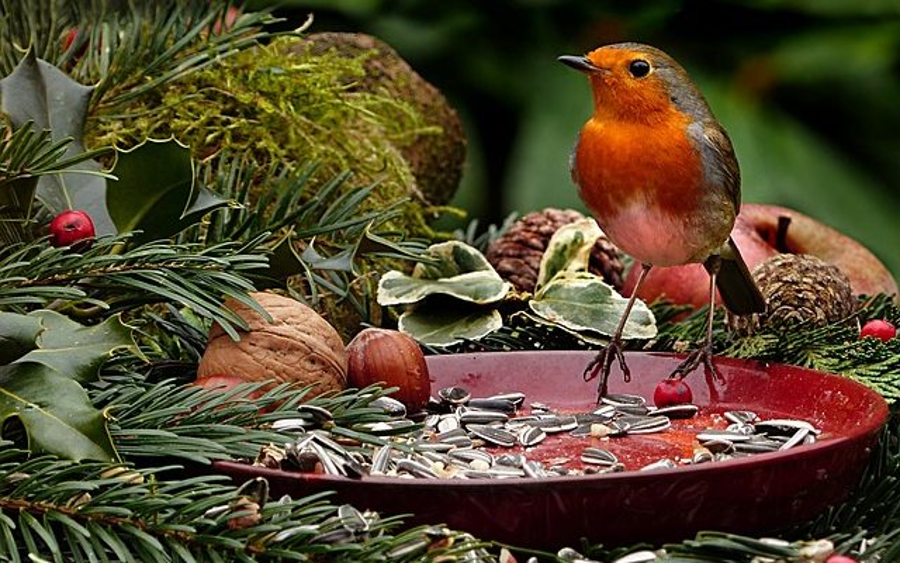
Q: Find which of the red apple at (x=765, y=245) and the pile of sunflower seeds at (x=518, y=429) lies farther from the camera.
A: red apple
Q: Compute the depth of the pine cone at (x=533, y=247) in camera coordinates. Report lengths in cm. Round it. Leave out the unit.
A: 70
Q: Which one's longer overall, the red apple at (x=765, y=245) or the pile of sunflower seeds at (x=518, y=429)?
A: pile of sunflower seeds
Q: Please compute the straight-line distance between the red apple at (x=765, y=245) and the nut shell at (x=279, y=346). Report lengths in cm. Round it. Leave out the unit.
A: 25
